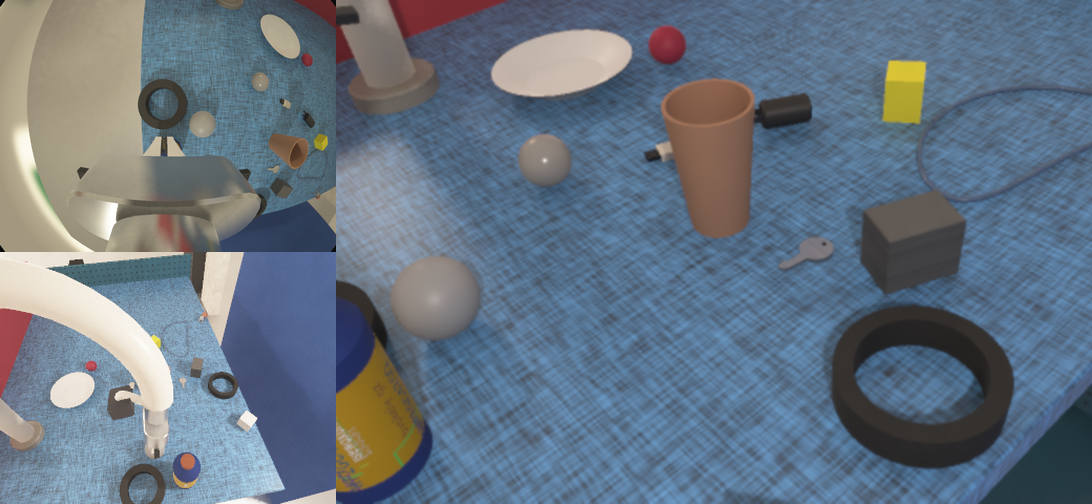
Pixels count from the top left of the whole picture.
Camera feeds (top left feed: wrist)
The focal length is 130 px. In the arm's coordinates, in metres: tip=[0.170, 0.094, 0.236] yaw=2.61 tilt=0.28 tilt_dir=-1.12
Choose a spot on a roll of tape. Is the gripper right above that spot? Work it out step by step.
Roll of tape: at (147, 98)
Spot straight below the gripper: (181, 122)
Offset right in the picture: about -0.078 m
Offset up in the picture: about 0.055 m
Picture right, in the arm's axes = (cos(yaw), sin(yaw)) = (cos(2.61), sin(2.61)) = (-0.862, 0.507)
Picture up, in the arm's axes = (-sin(yaw), cos(yaw)) = (-0.507, -0.862)
Move = offset right * picture right + offset up * picture up = -0.078 * (-0.862, 0.507) + 0.055 * (-0.507, -0.862) = (0.039, -0.087) m
Goal = tip + move = (0.170, 0.094) + (0.039, -0.087) = (0.209, 0.007) m
Distance to move = sqrt(0.039^2 + (-0.087)^2) = 0.095 m
Lined up (within 0.02 m)? 0.095 >= 0.02, so no
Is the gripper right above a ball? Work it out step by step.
Ball: at (202, 124)
Spot straight below the gripper: (181, 122)
Offset right in the picture: about 0.047 m
Offset up in the picture: about 0.005 m
Picture right, in the arm's axes = (cos(yaw), sin(yaw)) = (cos(2.61), sin(2.61)) = (-0.862, 0.507)
Picture up, in the arm's axes = (-sin(yaw), cos(yaw)) = (-0.507, -0.862)
Move = offset right * picture right + offset up * picture up = 0.047 * (-0.862, 0.507) + 0.005 * (-0.507, -0.862) = (-0.043, 0.020) m
Goal = tip + move = (0.170, 0.094) + (-0.043, 0.020) = (0.127, 0.114) m
Distance to move = sqrt((-0.043)^2 + 0.020^2) = 0.047 m
Lined up (within 0.02 m)? 0.047 >= 0.02, so no
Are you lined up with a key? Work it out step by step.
Key: at (273, 168)
Spot straight below the gripper: (181, 122)
Offset right in the picture: about 0.278 m
Offset up in the picture: about -0.118 m
Picture right, in the arm's axes = (cos(yaw), sin(yaw)) = (cos(2.61), sin(2.61)) = (-0.862, 0.507)
Picture up, in the arm's axes = (-sin(yaw), cos(yaw)) = (-0.507, -0.862)
Move = offset right * picture right + offset up * picture up = 0.278 * (-0.862, 0.507) + (-0.118) * (-0.507, -0.862) = (-0.180, 0.243) m
Goal = tip + move = (0.170, 0.094) + (-0.180, 0.243) = (-0.010, 0.337) m
Distance to move = sqrt((-0.180)^2 + 0.243^2) = 0.302 m
Lined up (within 0.02 m)? 0.302 >= 0.02, so no
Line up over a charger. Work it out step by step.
Charger: at (308, 119)
Spot straight below the gripper: (181, 122)
Offset right in the picture: about 0.376 m
Offset up in the picture: about 0.028 m
Picture right, in the arm's axes = (cos(yaw), sin(yaw)) = (cos(2.61), sin(2.61)) = (-0.862, 0.507)
Picture up, in the arm's axes = (-sin(yaw), cos(yaw)) = (-0.507, -0.862)
Move = offset right * picture right + offset up * picture up = 0.376 * (-0.862, 0.507) + 0.028 * (-0.507, -0.862) = (-0.338, 0.166) m
Goal = tip + move = (0.170, 0.094) + (-0.338, 0.166) = (-0.168, 0.260) m
Distance to move = sqrt((-0.338)^2 + 0.166^2) = 0.377 m
Lined up to begin with (within 0.02 m)? 0.377 >= 0.02, so no
